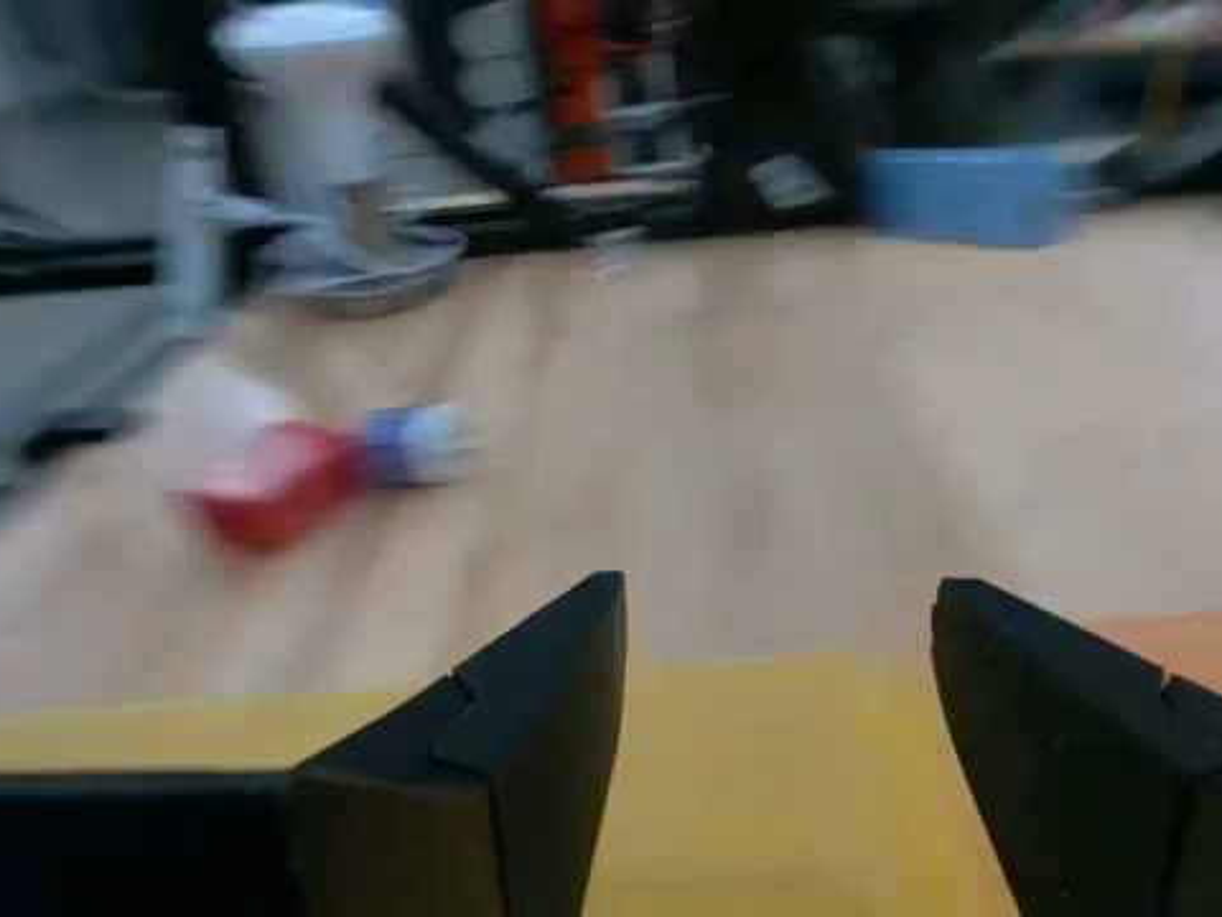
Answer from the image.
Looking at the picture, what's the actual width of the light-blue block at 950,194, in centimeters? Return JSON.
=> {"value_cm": 6.2}
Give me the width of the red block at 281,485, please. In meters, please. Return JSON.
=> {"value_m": 0.060}
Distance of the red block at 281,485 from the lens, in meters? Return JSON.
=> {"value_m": 0.322}
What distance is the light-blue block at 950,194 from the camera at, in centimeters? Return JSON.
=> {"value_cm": 56.6}
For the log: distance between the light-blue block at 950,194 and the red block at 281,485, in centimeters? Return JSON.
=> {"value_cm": 45.9}
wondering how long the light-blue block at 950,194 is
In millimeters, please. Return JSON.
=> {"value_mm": 135}
